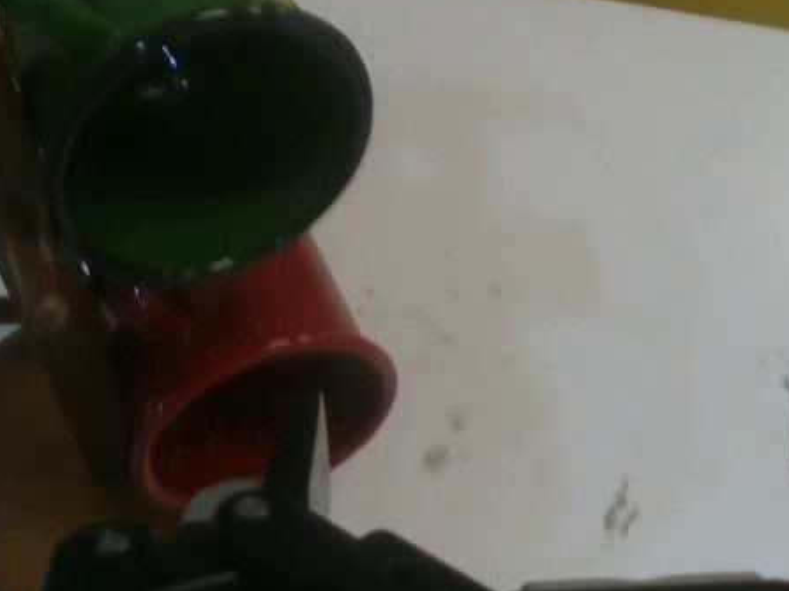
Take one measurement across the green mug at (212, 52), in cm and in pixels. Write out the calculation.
Physical size ≈ 7.6 cm
Edge pixels: (25, 110), (320, 19)
Size in the image = √((320 − 25)² + (110 − 19)²) = 309 px
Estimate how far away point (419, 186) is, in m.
0.552
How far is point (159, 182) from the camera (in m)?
0.317
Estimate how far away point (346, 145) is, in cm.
29.5
